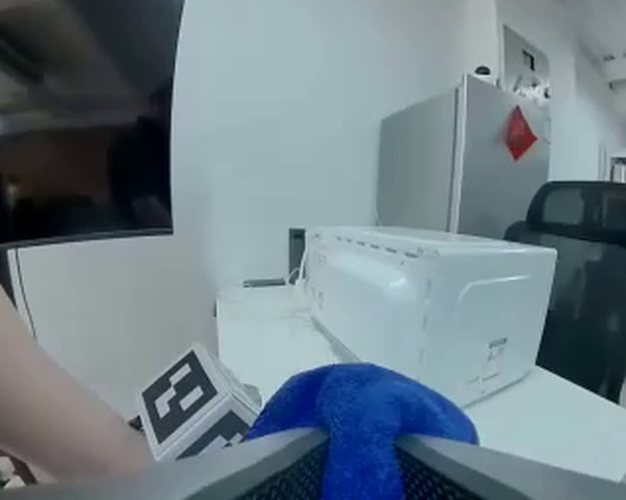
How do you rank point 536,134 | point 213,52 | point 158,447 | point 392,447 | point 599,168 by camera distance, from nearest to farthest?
point 392,447
point 158,447
point 536,134
point 213,52
point 599,168

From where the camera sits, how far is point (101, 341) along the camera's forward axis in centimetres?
103.7

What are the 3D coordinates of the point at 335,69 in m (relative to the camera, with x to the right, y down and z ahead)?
(0.076, -0.776, 1.199)

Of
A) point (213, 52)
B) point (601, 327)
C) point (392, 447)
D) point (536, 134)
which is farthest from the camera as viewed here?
point (213, 52)

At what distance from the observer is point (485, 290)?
34.3 centimetres

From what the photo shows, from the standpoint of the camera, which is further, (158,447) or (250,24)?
(250,24)

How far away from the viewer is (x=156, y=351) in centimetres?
111.3

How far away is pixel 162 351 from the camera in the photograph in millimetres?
1121

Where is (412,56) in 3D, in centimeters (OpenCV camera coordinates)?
(44.9, -96.6, 129.1)

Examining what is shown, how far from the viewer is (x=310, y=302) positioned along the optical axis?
75.0cm

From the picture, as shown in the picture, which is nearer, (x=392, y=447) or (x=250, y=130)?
(x=392, y=447)

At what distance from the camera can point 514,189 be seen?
2.898ft

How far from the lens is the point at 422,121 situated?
39.44 inches

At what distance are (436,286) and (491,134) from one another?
780mm

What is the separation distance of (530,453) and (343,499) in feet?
1.25

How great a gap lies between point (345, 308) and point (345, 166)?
0.90 meters

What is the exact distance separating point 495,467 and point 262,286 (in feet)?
3.79

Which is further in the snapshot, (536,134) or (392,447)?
(536,134)

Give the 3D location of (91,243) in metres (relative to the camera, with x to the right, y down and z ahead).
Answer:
(-0.819, -0.042, 1.008)

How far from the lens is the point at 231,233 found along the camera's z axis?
1170mm

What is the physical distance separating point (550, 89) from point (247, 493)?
222.4 centimetres

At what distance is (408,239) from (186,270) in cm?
96.9

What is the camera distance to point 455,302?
32.9cm
